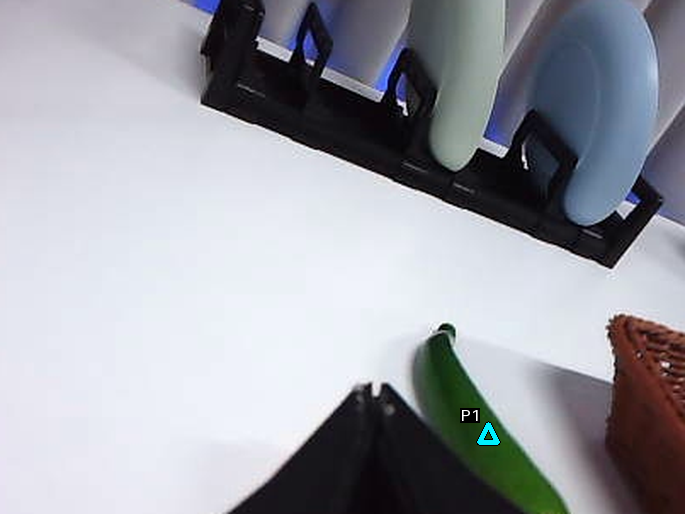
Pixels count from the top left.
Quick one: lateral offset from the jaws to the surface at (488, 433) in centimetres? right by 5.3
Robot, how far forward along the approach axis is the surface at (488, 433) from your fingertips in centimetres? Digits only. 18.8
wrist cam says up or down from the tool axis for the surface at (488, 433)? down
